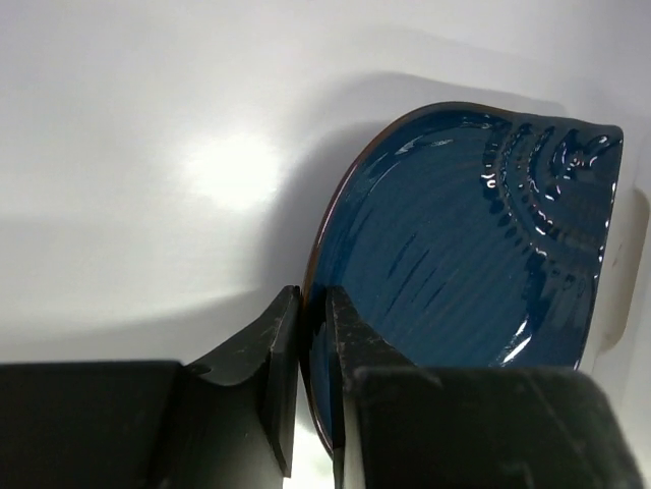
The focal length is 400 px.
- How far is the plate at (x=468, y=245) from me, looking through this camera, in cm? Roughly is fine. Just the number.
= 18
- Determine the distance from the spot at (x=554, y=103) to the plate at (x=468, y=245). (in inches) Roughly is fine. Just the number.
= 4
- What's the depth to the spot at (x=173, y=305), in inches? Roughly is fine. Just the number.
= 5
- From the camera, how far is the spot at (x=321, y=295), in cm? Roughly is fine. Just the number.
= 14
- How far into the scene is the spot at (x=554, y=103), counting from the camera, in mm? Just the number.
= 222
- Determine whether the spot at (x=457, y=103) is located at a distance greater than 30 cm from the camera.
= no
